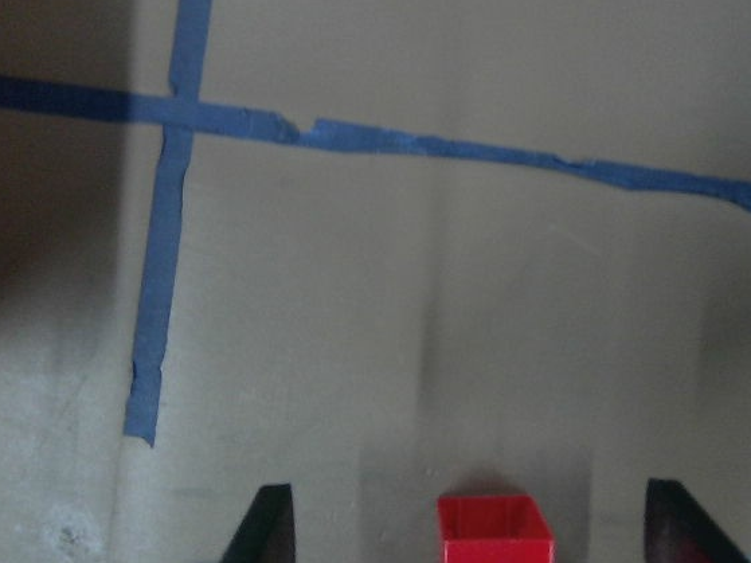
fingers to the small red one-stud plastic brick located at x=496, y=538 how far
2.4 centimetres
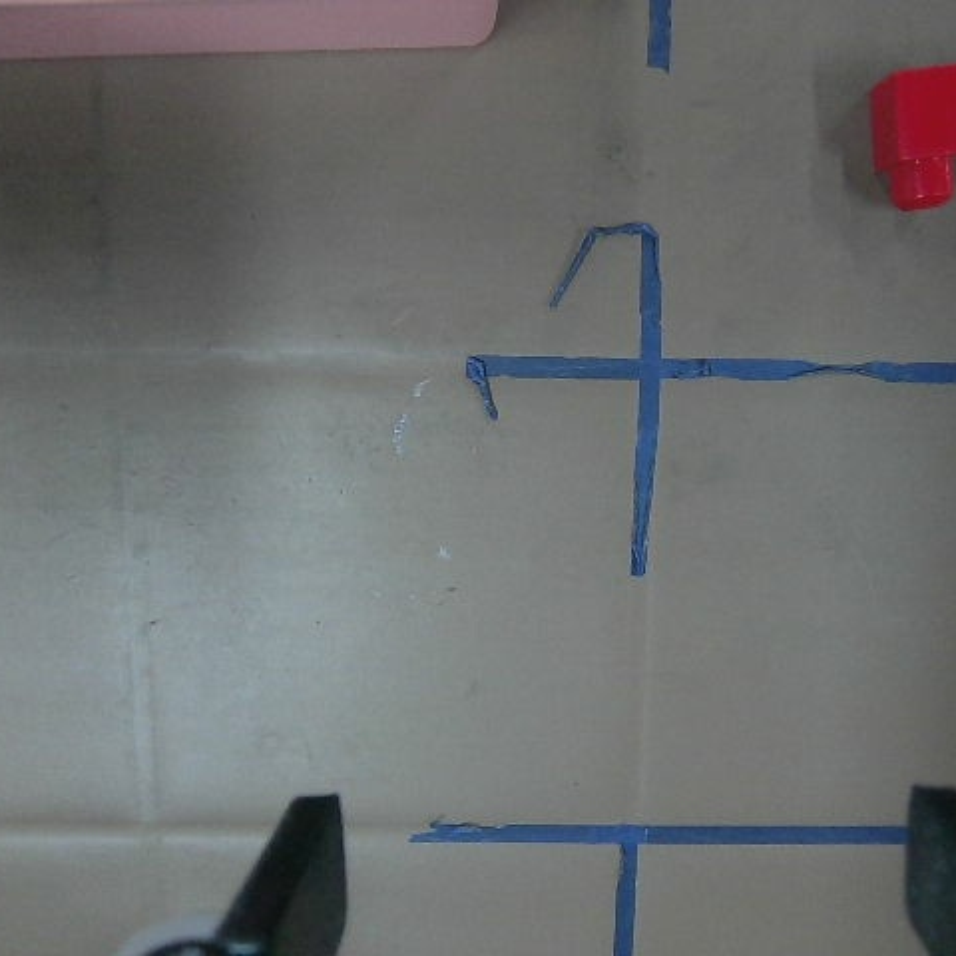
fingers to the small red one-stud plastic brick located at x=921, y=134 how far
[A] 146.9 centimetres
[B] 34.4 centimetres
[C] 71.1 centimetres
B
